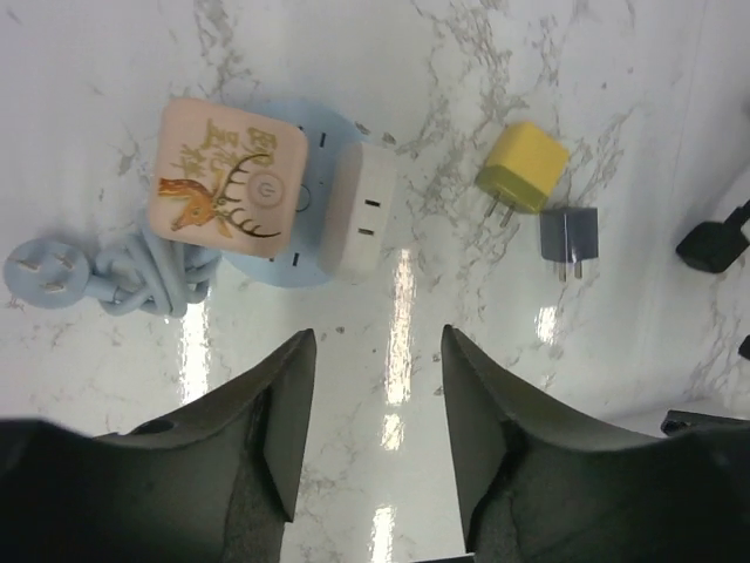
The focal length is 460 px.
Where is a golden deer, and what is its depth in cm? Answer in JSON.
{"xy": [206, 204], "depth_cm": 18.3}
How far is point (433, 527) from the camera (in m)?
0.345
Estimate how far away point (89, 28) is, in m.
0.236
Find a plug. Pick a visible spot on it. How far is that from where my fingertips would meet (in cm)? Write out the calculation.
Where the fingertips would meet: at (376, 340), depth: about 14.9 cm
Plug: at (568, 228), depth: about 29.2 cm
Forward = object depth - fingertip depth = 29.2 - 14.9 = 14.3 cm
Right of the fingertips: about 12.1 cm
Down from the fingertips: about -5.4 cm
Distance = sqrt(forward^2 + right^2 + down^2) = sqrt(14.3^2 + 12.1^2 + (-5.4)^2) = 19.5 cm
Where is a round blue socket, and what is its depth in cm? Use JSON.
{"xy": [329, 131], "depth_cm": 24.6}
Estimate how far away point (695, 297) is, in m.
0.363
